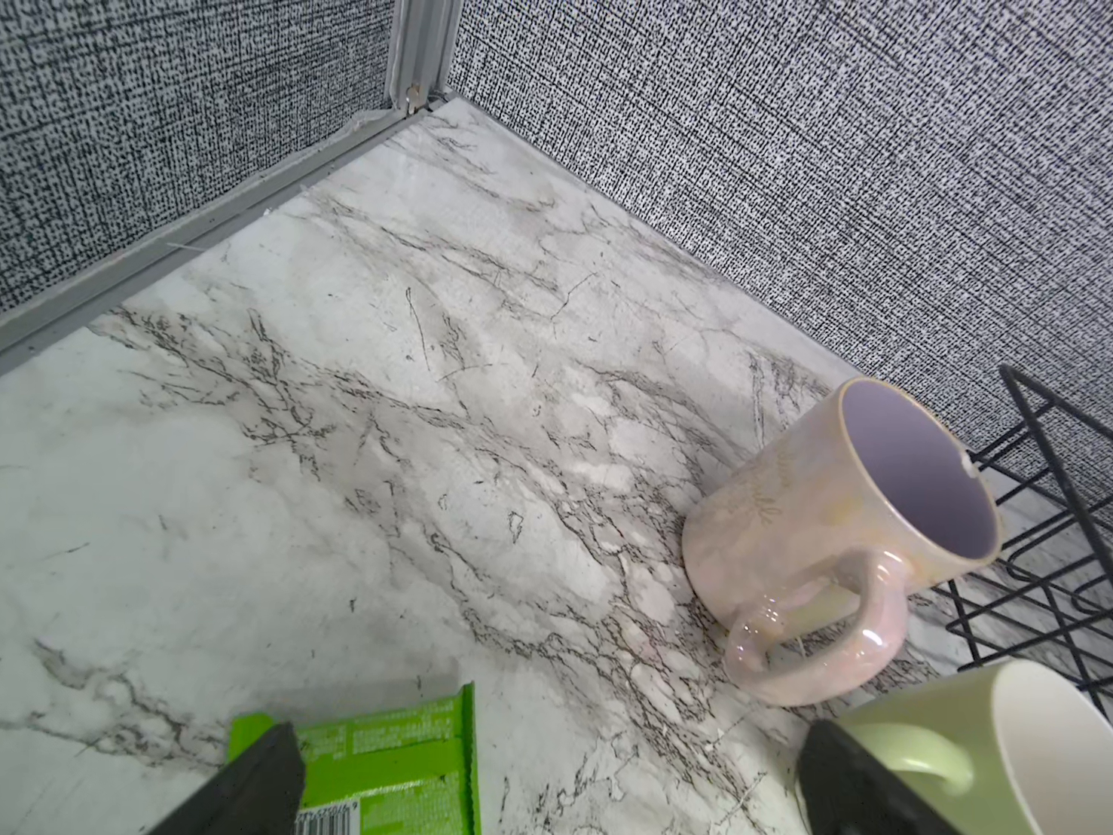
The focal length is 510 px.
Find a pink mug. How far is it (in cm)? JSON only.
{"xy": [854, 516], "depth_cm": 19.7}
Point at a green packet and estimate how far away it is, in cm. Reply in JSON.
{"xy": [392, 789], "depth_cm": 17.1}
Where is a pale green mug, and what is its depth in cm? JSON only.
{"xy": [995, 739], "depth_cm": 16.8}
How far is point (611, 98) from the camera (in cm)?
46.6
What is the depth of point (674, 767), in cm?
22.7
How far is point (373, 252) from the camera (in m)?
0.315
